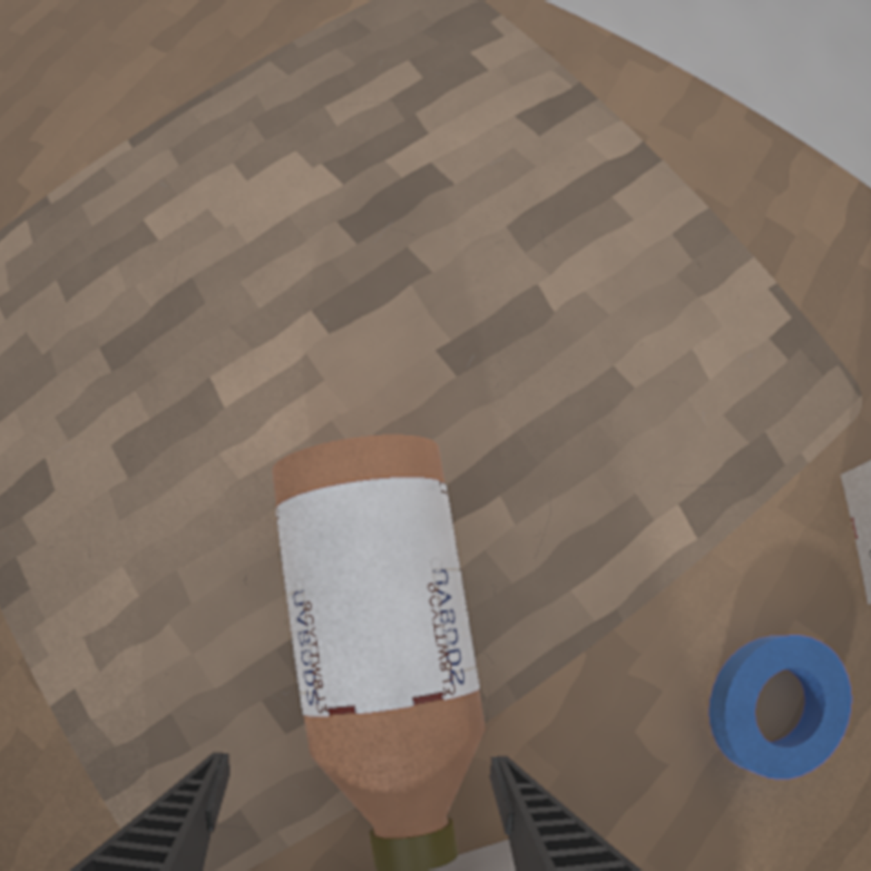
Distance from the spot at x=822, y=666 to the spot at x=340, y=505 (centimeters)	19.9
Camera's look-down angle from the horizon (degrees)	74
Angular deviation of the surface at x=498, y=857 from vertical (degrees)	0
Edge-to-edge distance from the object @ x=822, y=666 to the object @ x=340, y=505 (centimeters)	9.4
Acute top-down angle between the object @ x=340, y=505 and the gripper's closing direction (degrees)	81
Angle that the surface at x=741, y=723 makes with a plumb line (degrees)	90
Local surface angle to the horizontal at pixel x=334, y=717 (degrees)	32
